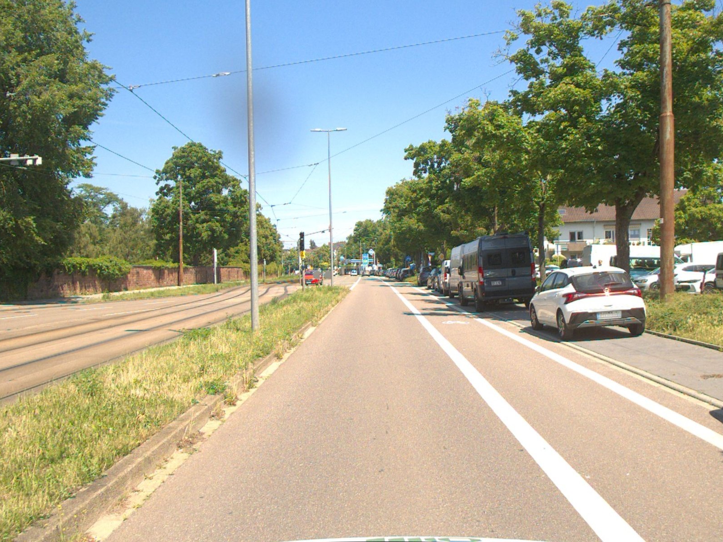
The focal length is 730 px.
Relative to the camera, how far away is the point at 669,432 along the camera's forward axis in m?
6.95

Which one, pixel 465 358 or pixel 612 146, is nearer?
pixel 465 358

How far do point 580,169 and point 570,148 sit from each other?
0.67 metres

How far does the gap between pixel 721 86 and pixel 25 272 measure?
38.0 metres

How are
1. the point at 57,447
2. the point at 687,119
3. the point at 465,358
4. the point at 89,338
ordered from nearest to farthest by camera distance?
1. the point at 57,447
2. the point at 465,358
3. the point at 687,119
4. the point at 89,338

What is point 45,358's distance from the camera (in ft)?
48.0

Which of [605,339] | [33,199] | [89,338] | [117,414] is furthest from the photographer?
[33,199]

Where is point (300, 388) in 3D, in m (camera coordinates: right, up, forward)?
(-0.79, -1.46, 9.53)

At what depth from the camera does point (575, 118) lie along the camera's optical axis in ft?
68.0

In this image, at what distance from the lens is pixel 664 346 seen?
13377 mm

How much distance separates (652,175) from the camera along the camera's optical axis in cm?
1933

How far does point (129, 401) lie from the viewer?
7747 mm

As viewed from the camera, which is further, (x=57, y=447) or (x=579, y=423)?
(x=579, y=423)

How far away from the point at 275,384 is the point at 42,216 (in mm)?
35559

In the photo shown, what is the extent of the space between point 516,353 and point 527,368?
2089 millimetres

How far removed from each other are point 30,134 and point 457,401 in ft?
103

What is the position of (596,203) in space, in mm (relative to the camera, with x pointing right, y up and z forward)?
(6731, 1847, 20697)

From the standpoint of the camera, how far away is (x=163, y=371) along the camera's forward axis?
31.7 ft

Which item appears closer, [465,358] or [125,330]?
[465,358]

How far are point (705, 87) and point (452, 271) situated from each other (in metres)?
19.8

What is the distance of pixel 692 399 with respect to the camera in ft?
28.6

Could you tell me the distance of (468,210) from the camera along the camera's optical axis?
41.1m

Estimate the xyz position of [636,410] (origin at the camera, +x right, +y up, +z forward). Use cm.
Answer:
(307, -148, 803)
